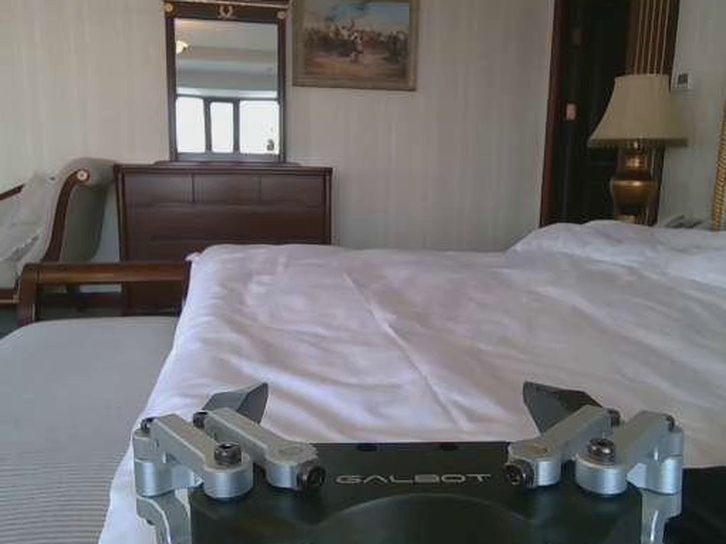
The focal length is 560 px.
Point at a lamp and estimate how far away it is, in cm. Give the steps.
Pixel: (640, 124)
Opposite edges: (613, 196), (665, 76)
Size in the image = √((665 - 613)² + (196 - 76)²) = 131 px
Real size ≈ 57.0 cm
Depth = focal length × real size / size in the image = 560 × 57.0 / 131 = 243.7 cm
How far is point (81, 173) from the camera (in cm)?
264.5
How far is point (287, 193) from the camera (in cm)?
311.9
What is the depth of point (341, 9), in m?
3.466
